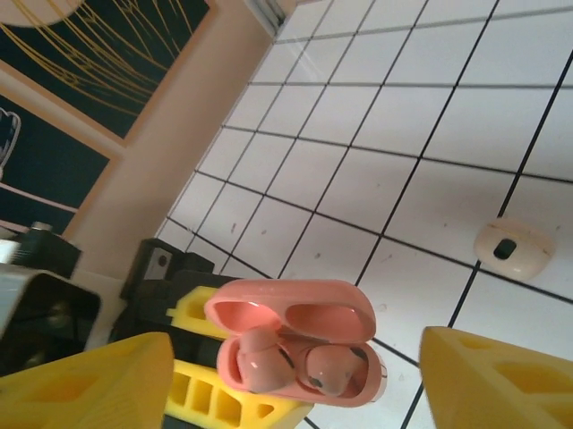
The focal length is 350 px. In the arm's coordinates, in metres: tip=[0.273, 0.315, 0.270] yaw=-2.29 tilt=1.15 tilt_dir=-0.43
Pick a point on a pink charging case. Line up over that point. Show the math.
Pink charging case: pixel (295, 343)
Going straight down, the gripper lands at: (337, 364)
Error right in the image ≈ -0.016 m
Error up in the image ≈ 0.009 m
Image right, in the arm's axes = (cos(yaw), sin(yaw)) = (cos(-2.29), sin(-2.29)) = (-0.659, -0.752)
Image up, in the arm's axes = (-sin(yaw), cos(yaw)) = (0.752, -0.659)
Move = error right × image right + error up × image up = -0.016 × (-0.659, -0.752) + 0.009 × (0.752, -0.659) = (0.017, 0.006) m
New position = tip + move = (0.273, 0.315) + (0.017, 0.006) = (0.290, 0.321) m
Length of the move = √(0.017² + 0.006²) = 0.018 m
Lined up before moving (within 0.02 m)? 0.018 < 0.02, so yes
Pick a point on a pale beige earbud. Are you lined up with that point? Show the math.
Pale beige earbud: pixel (512, 248)
Going straight down, the gripper lands at: (337, 364)
Error right in the image ≈ 0.066 m
Error up in the image ≈ 0.115 m
Image right, in the arm's axes = (cos(yaw), sin(yaw)) = (cos(-2.29), sin(-2.29)) = (-0.659, -0.752)
Image up, in the arm's axes = (-sin(yaw), cos(yaw)) = (0.752, -0.659)
Move = error right × image right + error up × image up = 0.066 × (-0.659, -0.752) + 0.115 × (0.752, -0.659) = (0.043, -0.125) m
New position = tip + move = (0.273, 0.315) + (0.043, -0.125) = (0.316, 0.190) m
Length of the move = √(0.043² + (-0.125)²) = 0.132 m
Lined up (within 0.02 m)? 0.132 ≥ 0.02, so no
